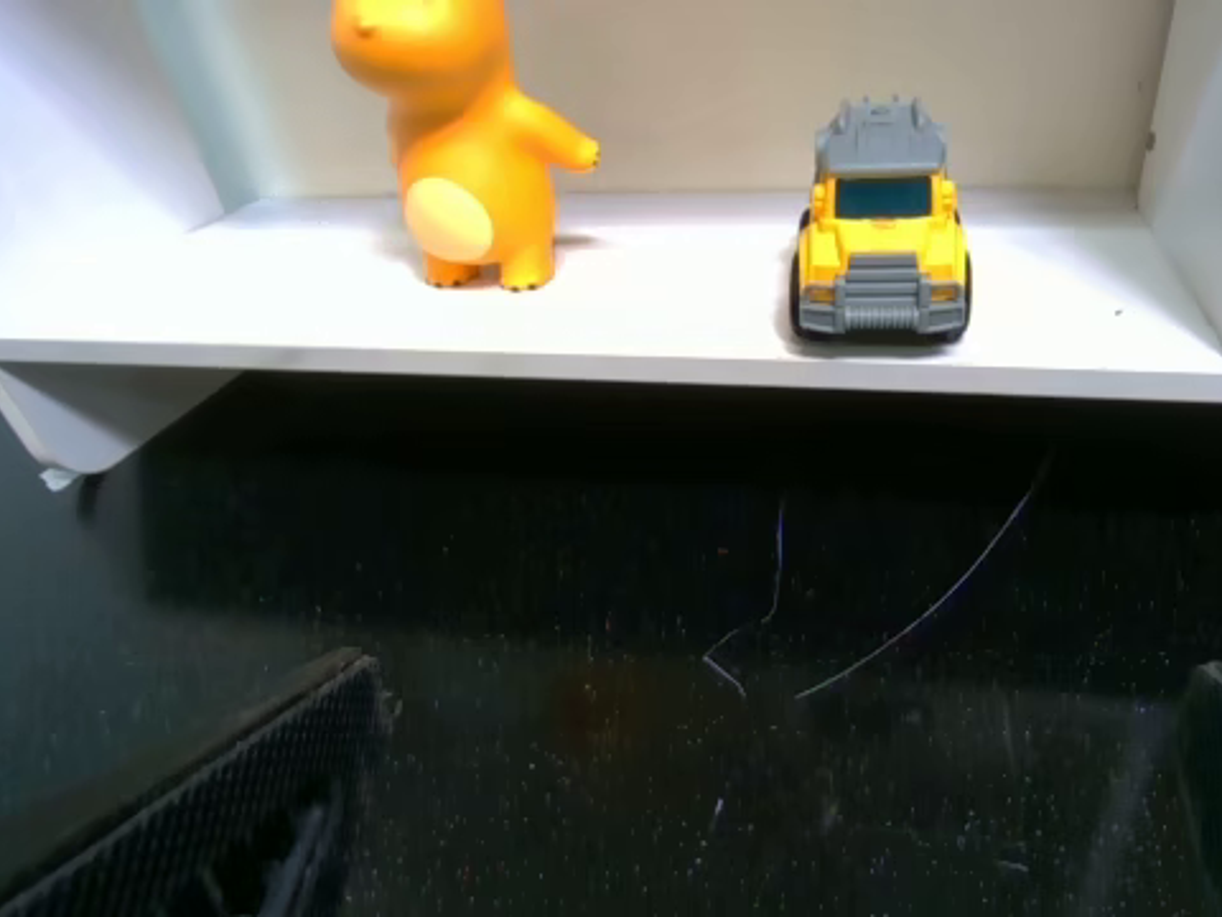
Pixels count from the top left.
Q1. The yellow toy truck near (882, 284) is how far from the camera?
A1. Looks like 26.9 cm.

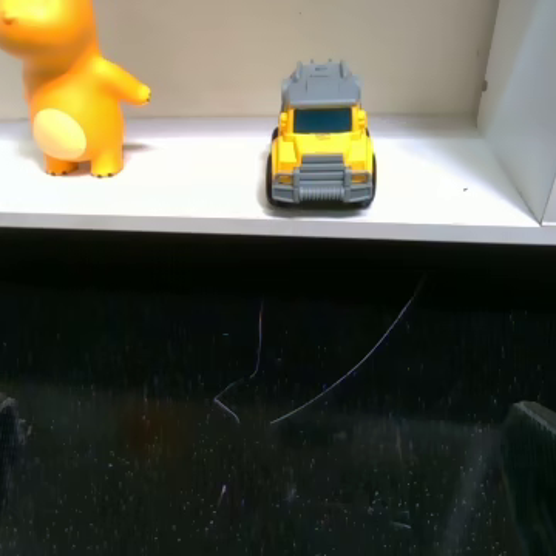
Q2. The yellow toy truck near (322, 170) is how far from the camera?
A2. Looks like 26.9 cm.

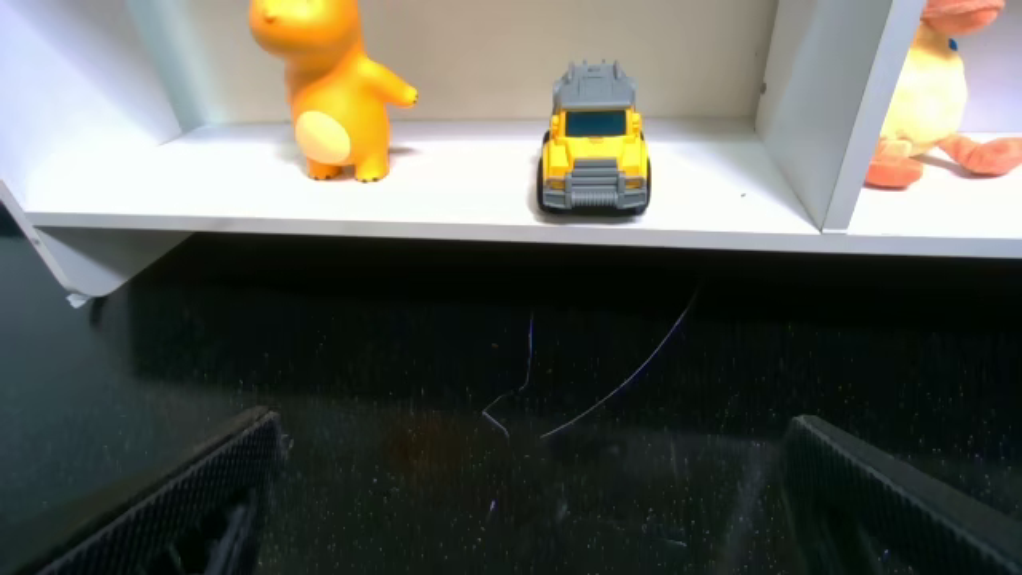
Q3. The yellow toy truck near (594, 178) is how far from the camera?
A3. Looks like 26.8 cm.

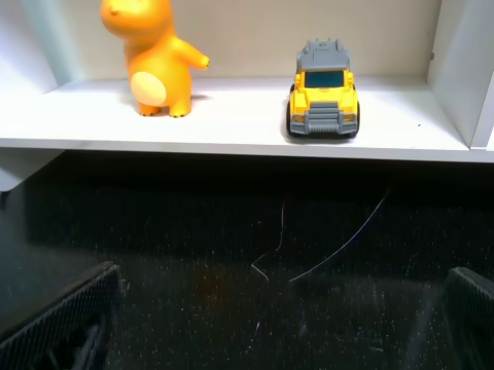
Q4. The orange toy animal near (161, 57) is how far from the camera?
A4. Looks like 32.7 cm.

